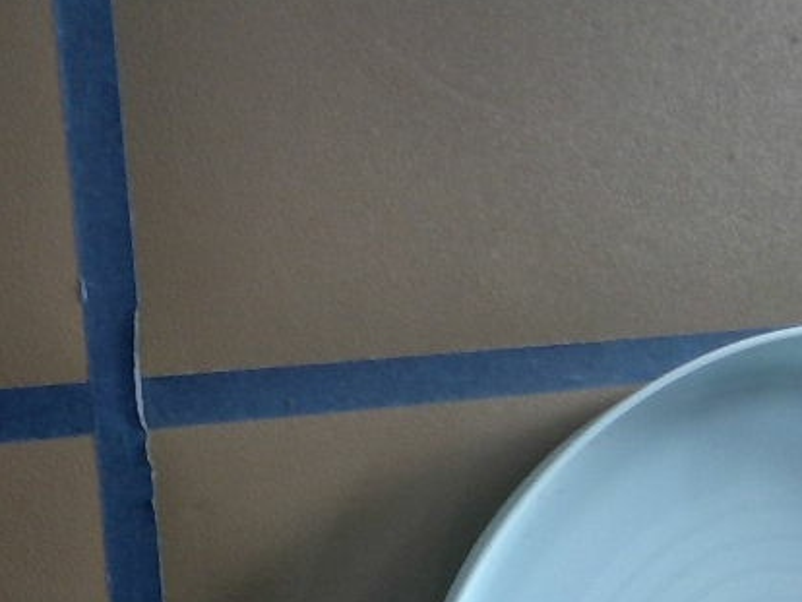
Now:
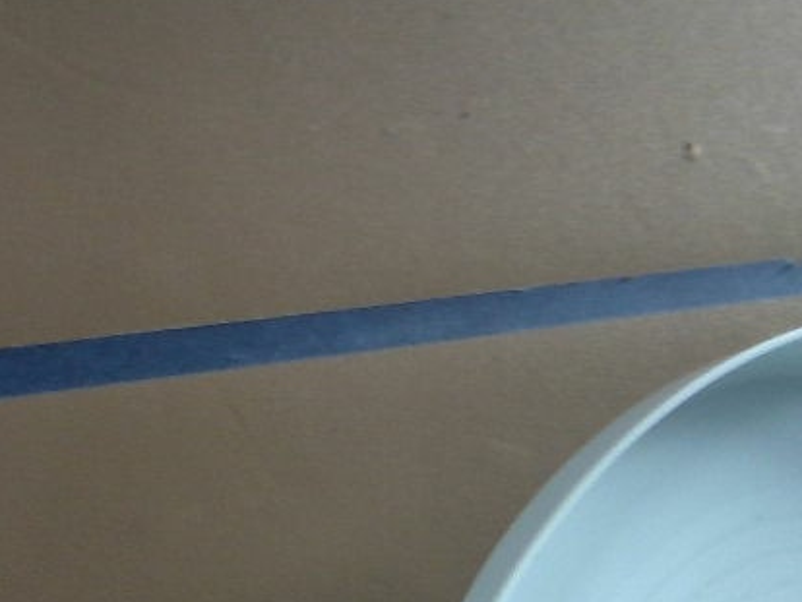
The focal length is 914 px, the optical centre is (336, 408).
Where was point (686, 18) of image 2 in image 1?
out of view
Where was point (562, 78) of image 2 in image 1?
out of view
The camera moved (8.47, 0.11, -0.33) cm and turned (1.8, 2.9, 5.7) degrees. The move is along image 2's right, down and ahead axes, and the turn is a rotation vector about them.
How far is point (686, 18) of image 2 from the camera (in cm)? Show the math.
Same point in image 1: out of view, so can't triangulate
Depth by eye: about 23.3 cm
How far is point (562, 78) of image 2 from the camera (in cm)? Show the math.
Same point in image 1: out of view, so can't triangulate
Depth by eye: about 22.5 cm
